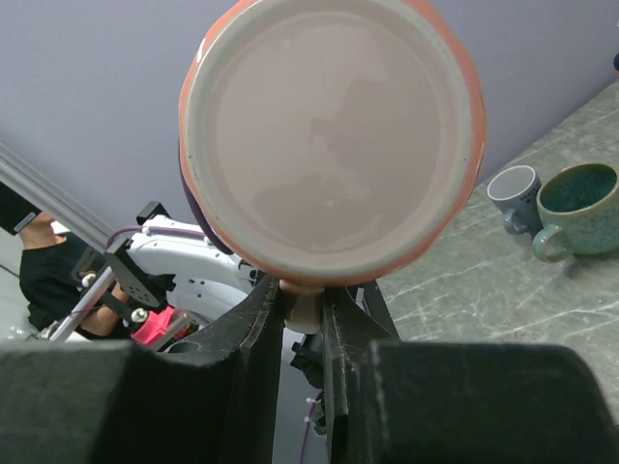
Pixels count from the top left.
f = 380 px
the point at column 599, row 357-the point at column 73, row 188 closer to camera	the point at column 599, row 357
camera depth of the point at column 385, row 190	9 cm
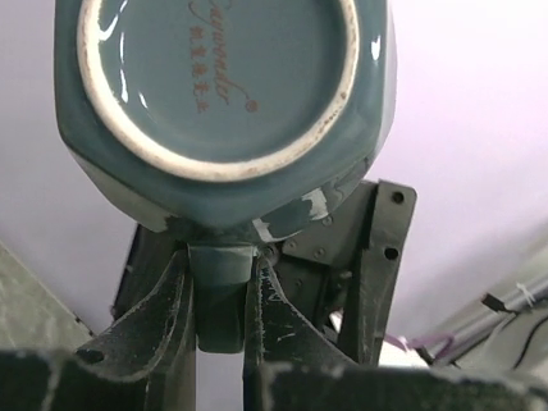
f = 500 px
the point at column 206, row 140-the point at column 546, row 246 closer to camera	the point at column 206, row 140
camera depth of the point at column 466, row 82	72 cm
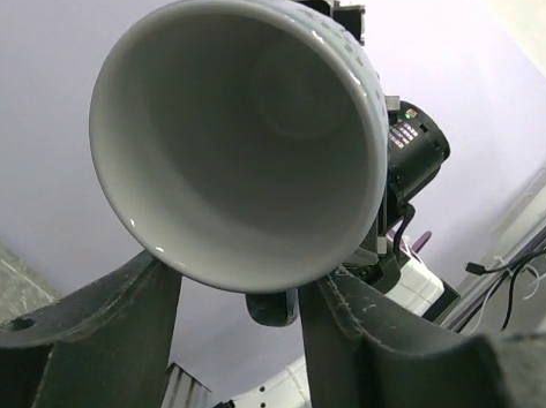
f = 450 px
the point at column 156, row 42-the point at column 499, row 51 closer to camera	the point at column 156, row 42
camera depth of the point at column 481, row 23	79 cm
